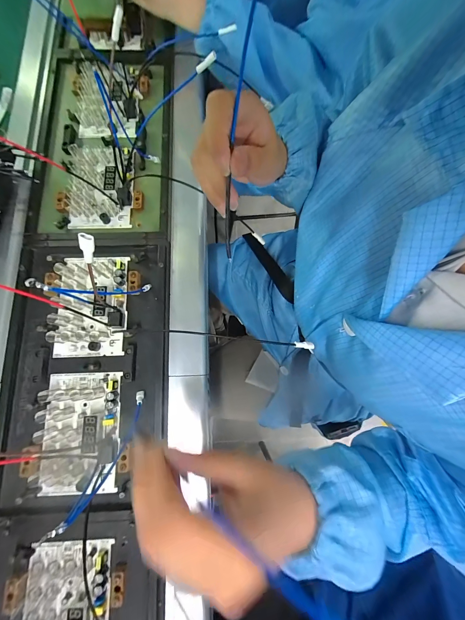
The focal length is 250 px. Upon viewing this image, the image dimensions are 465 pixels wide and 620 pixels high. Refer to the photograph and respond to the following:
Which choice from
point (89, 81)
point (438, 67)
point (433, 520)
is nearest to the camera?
point (438, 67)

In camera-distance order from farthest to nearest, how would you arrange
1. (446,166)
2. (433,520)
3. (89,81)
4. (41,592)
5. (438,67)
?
(89,81), (41,592), (433,520), (438,67), (446,166)

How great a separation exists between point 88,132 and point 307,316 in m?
0.440

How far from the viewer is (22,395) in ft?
1.022

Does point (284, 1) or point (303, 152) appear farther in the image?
point (284, 1)

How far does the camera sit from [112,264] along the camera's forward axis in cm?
34.6

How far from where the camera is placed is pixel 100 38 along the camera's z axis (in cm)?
44.2

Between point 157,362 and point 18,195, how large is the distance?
313 millimetres

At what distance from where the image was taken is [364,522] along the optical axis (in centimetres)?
16.8

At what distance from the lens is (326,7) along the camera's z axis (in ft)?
1.170

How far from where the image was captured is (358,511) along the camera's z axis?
0.172m

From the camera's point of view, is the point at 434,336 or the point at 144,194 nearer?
the point at 434,336

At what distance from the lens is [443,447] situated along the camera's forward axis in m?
0.199

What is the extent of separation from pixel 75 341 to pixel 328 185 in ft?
1.160

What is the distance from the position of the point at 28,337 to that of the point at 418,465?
463 mm

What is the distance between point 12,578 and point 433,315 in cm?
47.9

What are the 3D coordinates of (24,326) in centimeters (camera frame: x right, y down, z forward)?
(-27.1, 2.2, 32.6)

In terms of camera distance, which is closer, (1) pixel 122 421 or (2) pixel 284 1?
(1) pixel 122 421

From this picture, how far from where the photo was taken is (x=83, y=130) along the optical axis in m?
0.396

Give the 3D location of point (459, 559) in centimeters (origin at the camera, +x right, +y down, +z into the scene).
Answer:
(19.6, 21.5, 21.6)

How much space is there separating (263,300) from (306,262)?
22.1 cm

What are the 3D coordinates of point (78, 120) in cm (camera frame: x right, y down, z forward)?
(-24.1, -29.6, 39.1)

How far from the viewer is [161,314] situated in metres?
0.338
